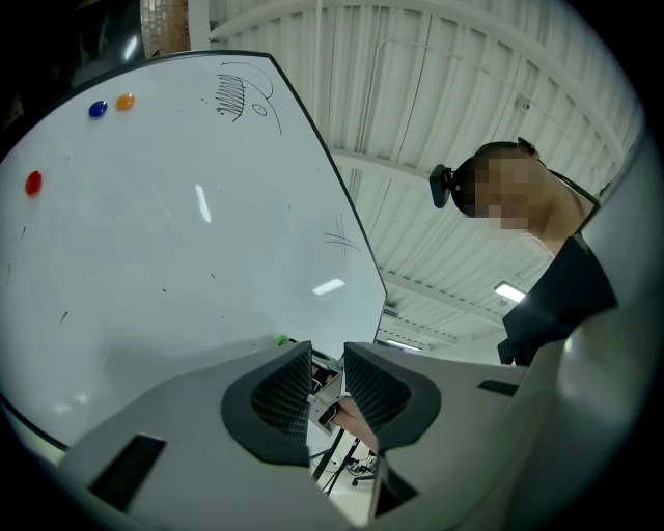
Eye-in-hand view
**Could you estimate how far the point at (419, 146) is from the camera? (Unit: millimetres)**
1120 millimetres

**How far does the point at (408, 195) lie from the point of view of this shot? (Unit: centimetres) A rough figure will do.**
153 centimetres

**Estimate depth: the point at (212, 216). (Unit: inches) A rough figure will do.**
8 inches

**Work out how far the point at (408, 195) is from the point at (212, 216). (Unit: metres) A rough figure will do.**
1.81 metres

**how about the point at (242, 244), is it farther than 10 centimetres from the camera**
Yes

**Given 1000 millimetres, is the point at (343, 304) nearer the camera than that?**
Yes

